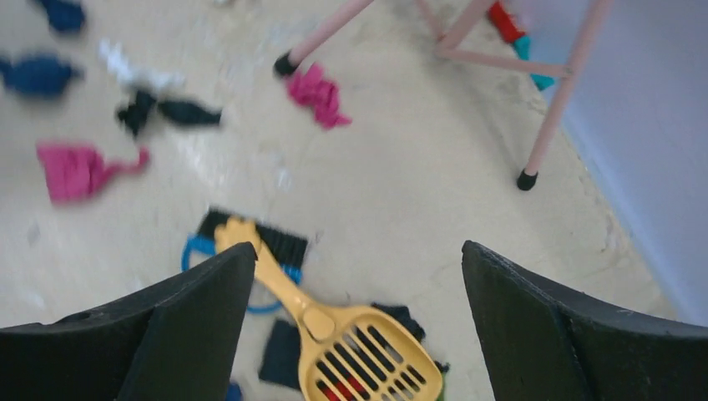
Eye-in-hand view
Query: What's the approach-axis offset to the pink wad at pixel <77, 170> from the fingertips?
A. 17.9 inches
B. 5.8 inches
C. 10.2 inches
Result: B
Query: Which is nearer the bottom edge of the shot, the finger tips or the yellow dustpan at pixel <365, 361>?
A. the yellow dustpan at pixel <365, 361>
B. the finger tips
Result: A
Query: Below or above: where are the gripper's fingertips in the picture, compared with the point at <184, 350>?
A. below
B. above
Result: B
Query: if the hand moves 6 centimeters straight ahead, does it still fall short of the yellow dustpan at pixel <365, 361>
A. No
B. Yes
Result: A
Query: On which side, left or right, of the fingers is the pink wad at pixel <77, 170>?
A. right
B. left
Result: B
